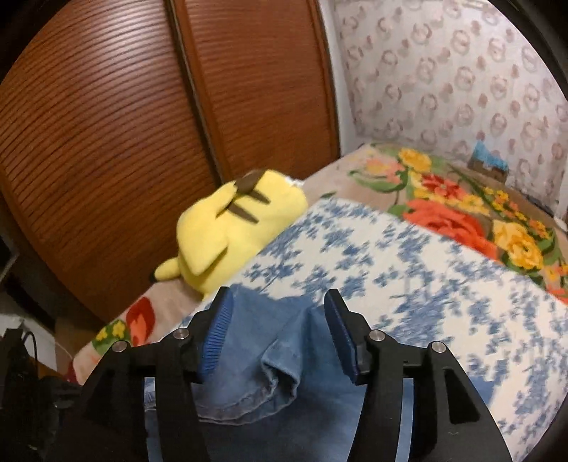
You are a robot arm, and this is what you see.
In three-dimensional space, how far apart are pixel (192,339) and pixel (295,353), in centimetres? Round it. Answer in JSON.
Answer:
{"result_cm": 10}
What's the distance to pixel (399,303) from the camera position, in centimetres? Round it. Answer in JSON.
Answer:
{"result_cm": 21}
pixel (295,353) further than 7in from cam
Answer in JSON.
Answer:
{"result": false}
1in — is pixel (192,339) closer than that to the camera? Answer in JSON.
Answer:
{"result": false}
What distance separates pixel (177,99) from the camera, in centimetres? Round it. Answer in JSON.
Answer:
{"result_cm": 54}
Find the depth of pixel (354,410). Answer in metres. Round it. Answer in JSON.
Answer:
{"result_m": 0.12}
